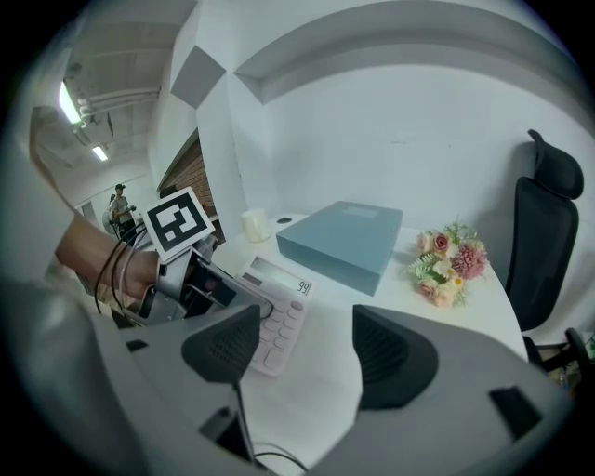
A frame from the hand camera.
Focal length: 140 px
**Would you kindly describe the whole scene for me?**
A gripper reaches over a white table holding a pink calculator, a blue-grey box, a bunch of flowers and a pale cup-like object. A black office chair stands to the right, and an arm beside a black-and-white square marker is on the left. In the background on the left, a person in a cap is standing in a room with ceiling lights.

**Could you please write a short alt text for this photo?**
A fisheye view from a gripper over a white table in a bright room.

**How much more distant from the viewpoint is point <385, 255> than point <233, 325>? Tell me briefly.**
Roughly 0.168 m.

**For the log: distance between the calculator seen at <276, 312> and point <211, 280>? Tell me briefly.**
Close to 0.090 m.

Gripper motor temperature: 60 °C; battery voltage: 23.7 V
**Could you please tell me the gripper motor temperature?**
It is 60 °C.

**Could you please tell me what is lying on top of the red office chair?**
The office chair is actually black, and nothing appears to be lying on it.

